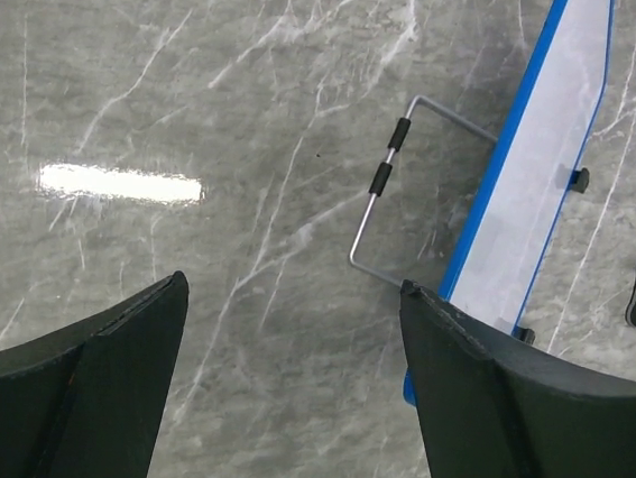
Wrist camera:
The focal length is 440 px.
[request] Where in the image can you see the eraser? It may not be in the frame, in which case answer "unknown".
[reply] unknown
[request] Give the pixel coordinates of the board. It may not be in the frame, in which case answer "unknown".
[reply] (537, 177)
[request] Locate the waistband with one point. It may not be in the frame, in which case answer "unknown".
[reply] unknown
